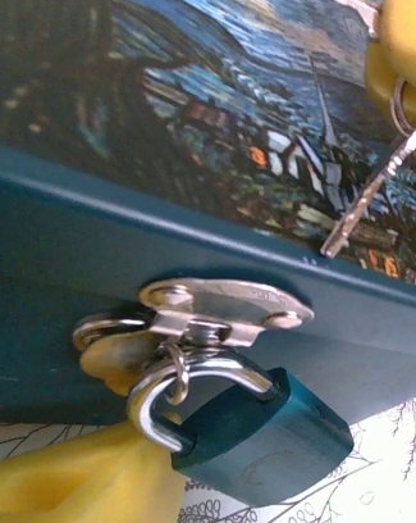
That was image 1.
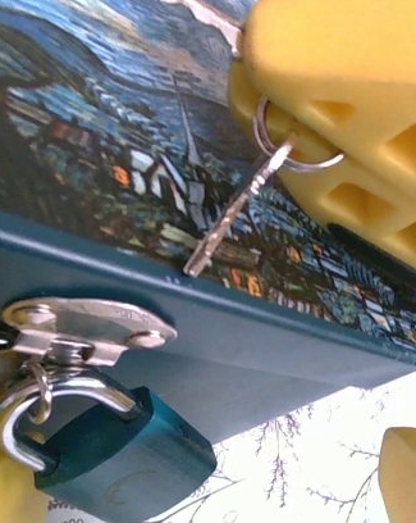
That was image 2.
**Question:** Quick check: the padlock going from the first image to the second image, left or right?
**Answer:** Left

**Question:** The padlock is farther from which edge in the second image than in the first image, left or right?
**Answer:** Right

